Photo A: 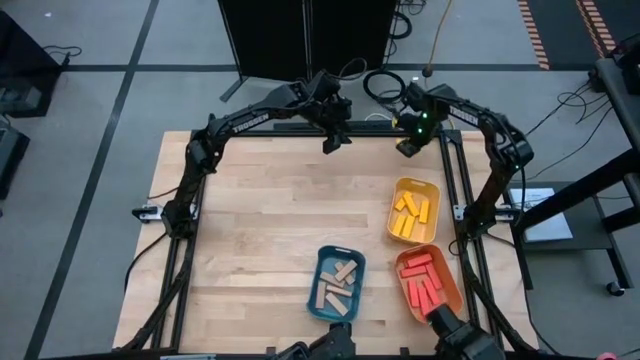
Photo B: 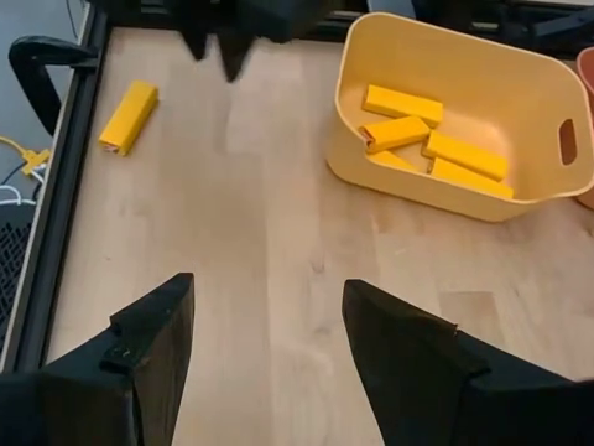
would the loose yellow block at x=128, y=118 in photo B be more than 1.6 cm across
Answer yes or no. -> Yes
